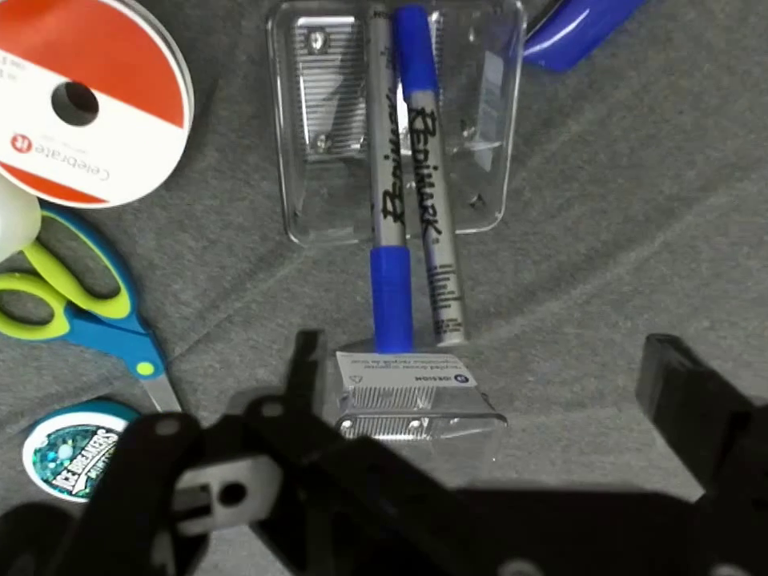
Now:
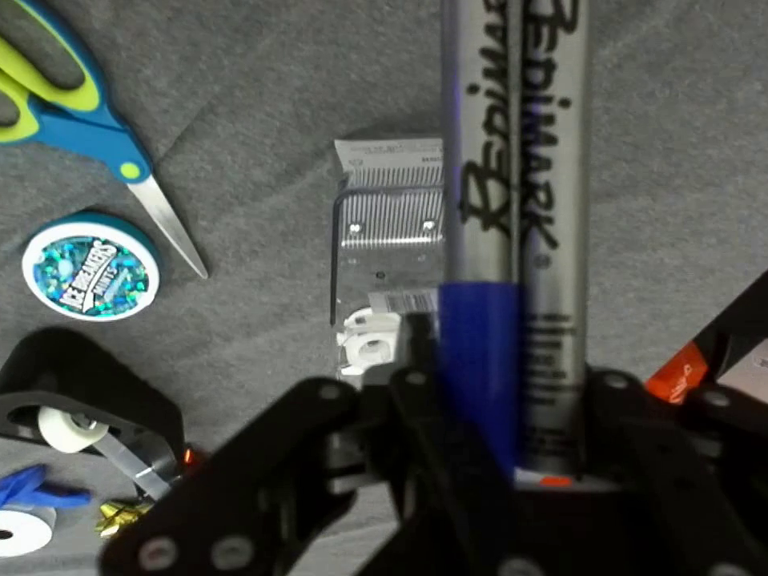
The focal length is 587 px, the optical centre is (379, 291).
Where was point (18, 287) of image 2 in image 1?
[11, 463]
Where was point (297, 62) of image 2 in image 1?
[310, 285]
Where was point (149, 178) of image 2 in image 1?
[161, 375]
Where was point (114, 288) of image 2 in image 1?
hidden
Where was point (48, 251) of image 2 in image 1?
[52, 437]
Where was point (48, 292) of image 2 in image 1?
[43, 474]
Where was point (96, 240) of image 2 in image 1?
[100, 429]
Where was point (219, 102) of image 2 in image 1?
[236, 313]
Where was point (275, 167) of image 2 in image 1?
[278, 368]
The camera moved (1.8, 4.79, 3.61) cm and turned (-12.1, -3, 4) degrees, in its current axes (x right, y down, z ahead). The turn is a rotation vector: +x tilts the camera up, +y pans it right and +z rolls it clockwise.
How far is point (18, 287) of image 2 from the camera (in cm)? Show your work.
Same point in image 1: (11, 463)
Lens distortion: small
With the camera's turn undone = (11, 463) rotated by (12.1, 3, -4) degrees = (74, 354)
Disparity in y = 354 - 287 = 67 px
Pixels from centre = 354 - 291 = 63 px
Depth = (focal length * move down - pixels from centre * move ahead) / disparity = (587 * 4.79 - 63 * 3.61) / 67 = (2811.73 - 227.43) / 67 = 2584.3 / 67 = 38.6 cm
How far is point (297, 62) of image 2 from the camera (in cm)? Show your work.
Same point in image 1: (310, 285)
Lens distortion: small
With the camera's turn undone = (310, 285) rotated by (12.1, 3, -4) degrees = (335, 163)
Disparity in y = 163 - 62 = 101 px
Pixels from centre = 163 - 291 = -128 px
Depth = (focal length * move down - pixels from centre * move ahead) / disparity = (587 * 4.79 - (-128) * 3.61) / 101 = (2811.73 - (-462.08)) / 101 = 3273.81 / 101 = 32.4 cm
